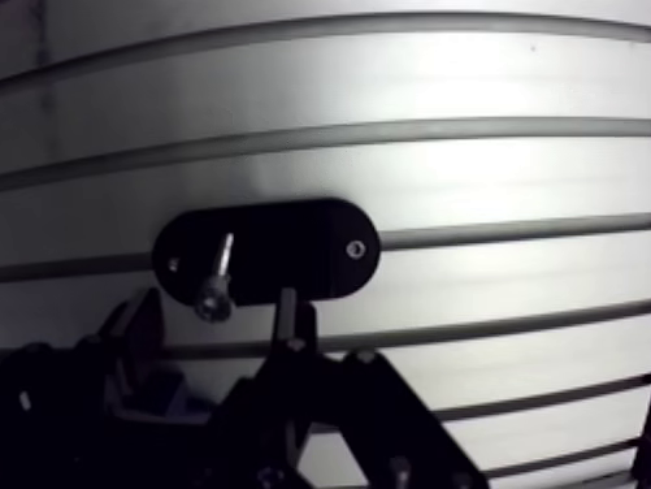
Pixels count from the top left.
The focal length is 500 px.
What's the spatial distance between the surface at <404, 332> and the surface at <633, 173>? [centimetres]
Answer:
~14.7 cm
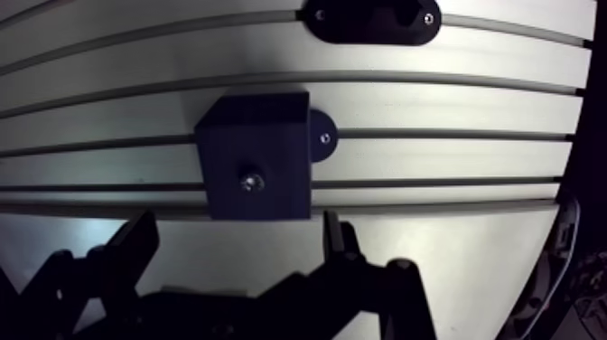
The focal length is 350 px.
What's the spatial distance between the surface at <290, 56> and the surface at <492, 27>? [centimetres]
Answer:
~17.5 cm
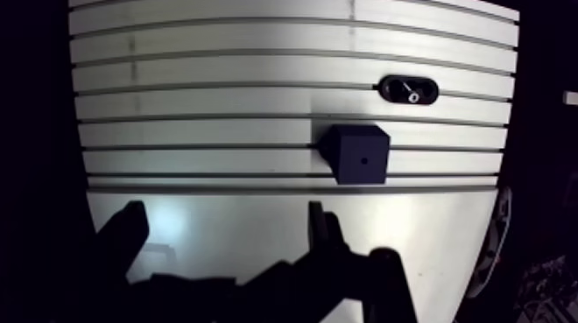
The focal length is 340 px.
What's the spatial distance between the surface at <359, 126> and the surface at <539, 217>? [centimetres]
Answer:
~207.1 cm
